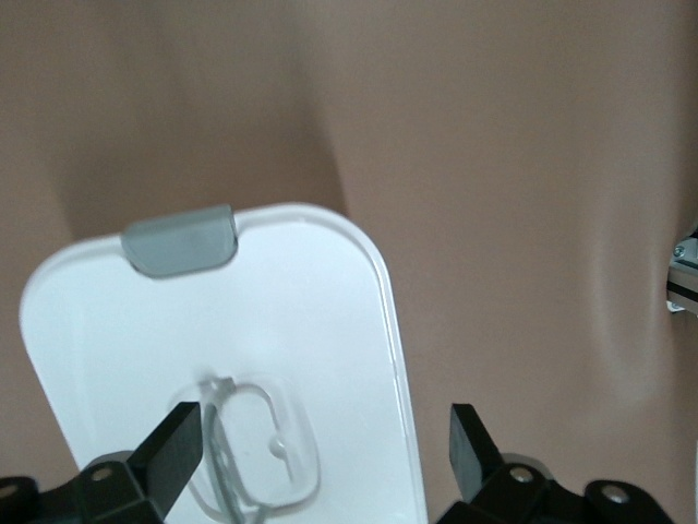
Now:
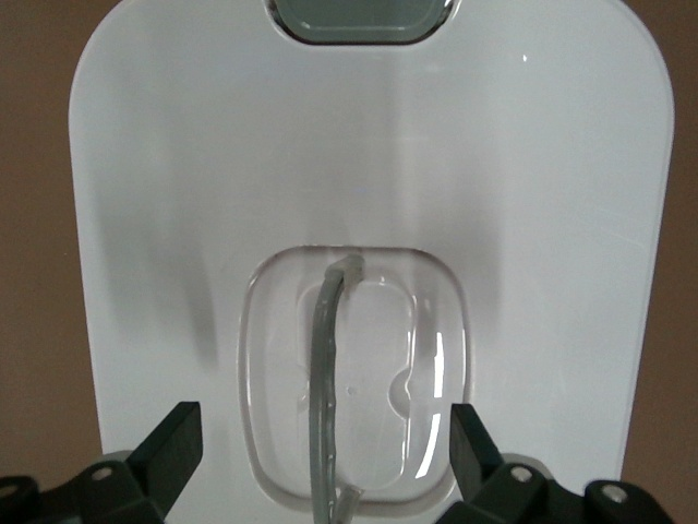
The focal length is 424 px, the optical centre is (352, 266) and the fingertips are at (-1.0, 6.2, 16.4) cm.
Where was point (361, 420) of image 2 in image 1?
[256, 467]
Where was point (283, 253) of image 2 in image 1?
[184, 389]
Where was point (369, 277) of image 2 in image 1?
[237, 392]
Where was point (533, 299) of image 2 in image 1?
[334, 381]
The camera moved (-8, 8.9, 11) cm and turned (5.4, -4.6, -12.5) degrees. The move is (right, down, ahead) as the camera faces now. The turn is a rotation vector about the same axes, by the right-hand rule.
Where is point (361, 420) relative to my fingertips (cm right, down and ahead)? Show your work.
Same point in image 1: (256, 467)
Lens distortion: small
Without the rotation = (256, 467) rotated by (-5.4, 4.6, 12.5) degrees = (241, 490)
Shift in x = 241 - 361 = -120 px
Pixels from centre = 241 - 352 = -111 px
Depth = (focal length * move right - pixels from centre * move ahead) / shift = (424 * (-8) - (-111) * 11) / (-120) = (-3392 - (-1221)) / (-120) = -2171 / (-120) = 18.1 cm
Right of the camera = (x - centre x) * depth / focal length = (361 - 352) * 18.1 / 424 = 0.4 cm
Down from the camera = (y - centre y) * depth / focal length = (420 - 266) * 18.1 / 424 = 6.6 cm
Offset = (right, down, depth) - fingertips = (0.4, 6.6, 18.1) - (-1.0, 6.2, 16.4) = (1.4, 0.4, 1.7) cm
Would the fingertips close on that exact spot? no
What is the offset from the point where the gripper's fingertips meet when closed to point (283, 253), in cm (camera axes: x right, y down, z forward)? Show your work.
Same point in image 1: (184, 389)
Lens distortion: small
Without the rotation = (184, 389) rotated by (-5.4, 4.6, 12.5) degrees = (191, 393)
Shift in y = 393 - 253 = 140 px
Pixels from centre = 393 - 266 = 127 px
Depth = (focal length * move down - pixels from centre * move ahead) / shift = (424 * 8.9 - 127 * 11) / 140 = (3773.6 - 1397) / 140 = 2376.6 / 140 = 17.0 cm
Right of the camera = (x - centre x) * depth / focal length = (283 - 352) * 17.0 / 424 = -2.8 cm
Down from the camera = (y - centre y) * depth / focal length = (253 - 266) * 17.0 / 424 = -0.5 cm
Offset = (right, down, depth) - fingertips = (-2.8, -0.5, 17.0) - (-1.0, 6.2, 16.4) = (-1.8, -6.7, 0.6) cm
Would the fingertips close on that exact spot? no
